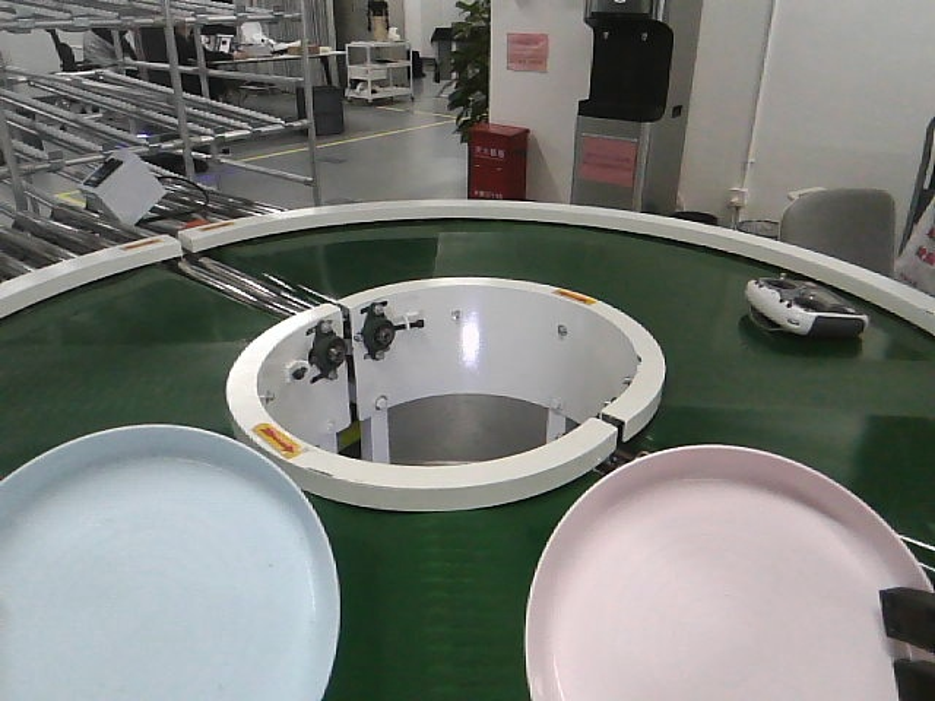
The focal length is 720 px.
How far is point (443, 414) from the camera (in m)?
2.44
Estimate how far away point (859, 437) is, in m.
0.94
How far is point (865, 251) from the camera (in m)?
1.83
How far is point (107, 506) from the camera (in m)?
0.36
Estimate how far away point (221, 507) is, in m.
0.37
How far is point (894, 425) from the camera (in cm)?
96.8
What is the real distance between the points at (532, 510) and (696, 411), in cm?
32.6
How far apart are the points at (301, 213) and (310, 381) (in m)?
0.65
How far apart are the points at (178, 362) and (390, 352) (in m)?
0.37
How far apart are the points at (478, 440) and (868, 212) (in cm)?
127.6
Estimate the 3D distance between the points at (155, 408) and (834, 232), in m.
1.60
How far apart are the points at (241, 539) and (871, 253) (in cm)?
188.7
